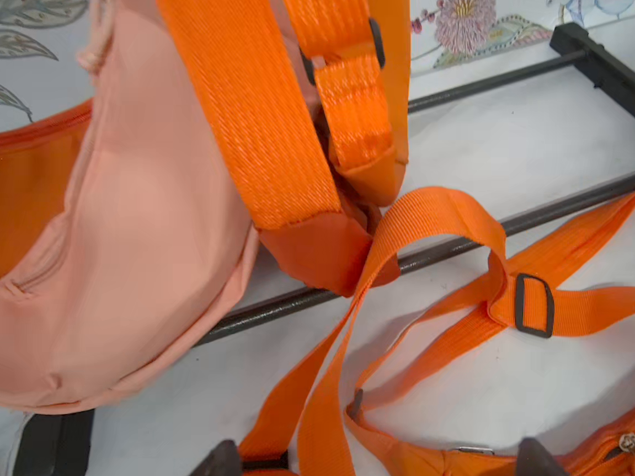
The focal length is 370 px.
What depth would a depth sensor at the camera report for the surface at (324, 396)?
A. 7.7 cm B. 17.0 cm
B
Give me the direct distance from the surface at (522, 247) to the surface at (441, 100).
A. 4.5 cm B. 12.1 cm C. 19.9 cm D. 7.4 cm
C
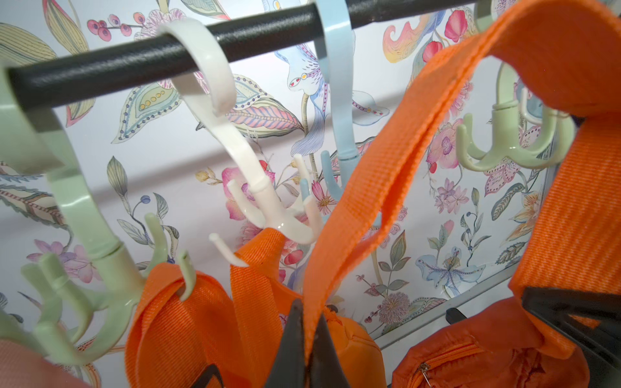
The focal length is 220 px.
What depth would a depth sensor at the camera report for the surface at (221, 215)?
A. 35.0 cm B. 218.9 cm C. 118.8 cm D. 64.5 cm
A
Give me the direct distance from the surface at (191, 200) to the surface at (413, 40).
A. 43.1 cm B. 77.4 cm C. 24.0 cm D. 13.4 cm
A
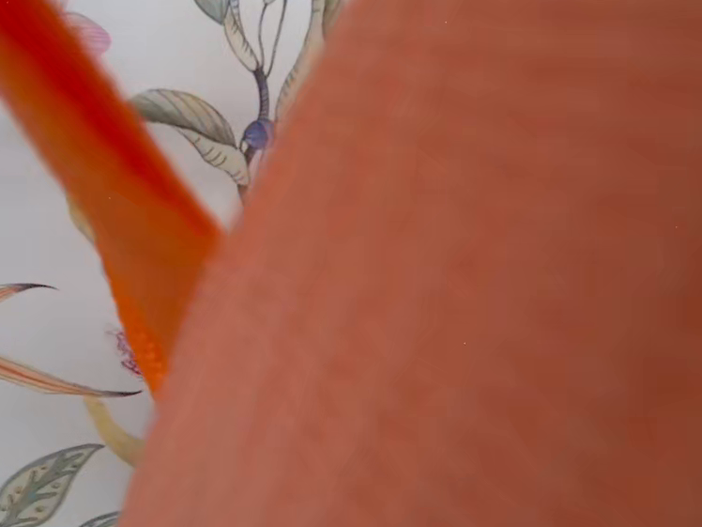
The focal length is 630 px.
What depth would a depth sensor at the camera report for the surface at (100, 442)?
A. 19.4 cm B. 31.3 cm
B
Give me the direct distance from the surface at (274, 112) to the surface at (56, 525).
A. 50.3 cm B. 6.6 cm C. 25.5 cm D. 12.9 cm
C
